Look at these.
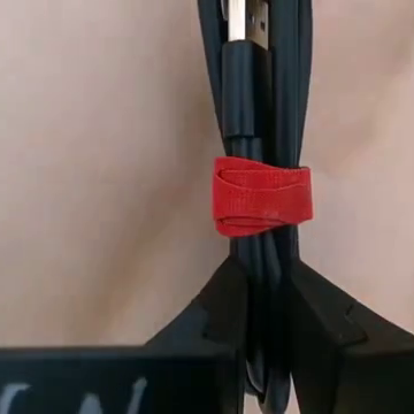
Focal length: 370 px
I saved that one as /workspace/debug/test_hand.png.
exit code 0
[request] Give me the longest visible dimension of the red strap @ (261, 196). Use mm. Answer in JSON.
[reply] {"answer_mm": 24}
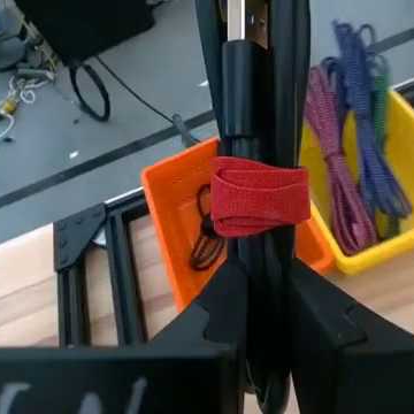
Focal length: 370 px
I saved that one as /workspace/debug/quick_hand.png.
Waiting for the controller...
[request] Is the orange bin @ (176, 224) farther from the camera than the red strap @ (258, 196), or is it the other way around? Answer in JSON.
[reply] {"answer": "orange bin"}
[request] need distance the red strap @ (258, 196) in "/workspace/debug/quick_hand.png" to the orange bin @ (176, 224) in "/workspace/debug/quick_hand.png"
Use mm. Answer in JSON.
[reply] {"answer_mm": 267}
